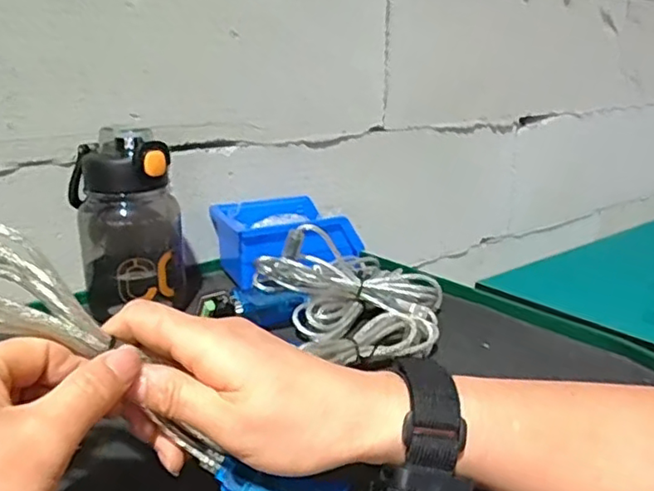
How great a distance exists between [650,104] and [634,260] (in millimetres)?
337

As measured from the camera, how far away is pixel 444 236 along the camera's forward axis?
3.088 feet

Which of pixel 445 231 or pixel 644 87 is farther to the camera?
pixel 644 87

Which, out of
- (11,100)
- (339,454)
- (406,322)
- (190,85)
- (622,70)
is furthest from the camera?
(622,70)

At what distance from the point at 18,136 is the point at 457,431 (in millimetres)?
466

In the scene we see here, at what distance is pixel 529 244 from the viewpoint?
1079 mm

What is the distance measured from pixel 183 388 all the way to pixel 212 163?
43.5 cm

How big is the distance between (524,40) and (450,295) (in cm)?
61.1

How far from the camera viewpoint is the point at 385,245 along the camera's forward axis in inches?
34.19

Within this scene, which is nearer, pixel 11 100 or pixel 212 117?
pixel 11 100

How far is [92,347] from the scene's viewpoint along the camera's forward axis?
0.269 meters

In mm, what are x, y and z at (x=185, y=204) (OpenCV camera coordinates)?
(-152, -44, 653)

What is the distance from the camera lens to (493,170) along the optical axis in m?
0.987

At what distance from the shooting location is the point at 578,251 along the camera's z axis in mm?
1155

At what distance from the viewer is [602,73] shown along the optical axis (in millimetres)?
1149

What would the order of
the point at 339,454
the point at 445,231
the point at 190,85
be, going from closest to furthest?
the point at 339,454
the point at 190,85
the point at 445,231

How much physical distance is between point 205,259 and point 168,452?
407mm

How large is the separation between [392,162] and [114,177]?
1.416 ft

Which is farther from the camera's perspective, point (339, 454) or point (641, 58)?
point (641, 58)

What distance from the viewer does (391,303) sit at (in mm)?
533

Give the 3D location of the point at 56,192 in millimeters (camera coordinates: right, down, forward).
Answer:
(-252, -50, 564)

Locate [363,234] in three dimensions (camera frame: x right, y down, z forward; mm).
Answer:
(51, -16, 844)

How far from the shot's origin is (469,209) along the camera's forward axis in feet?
3.188
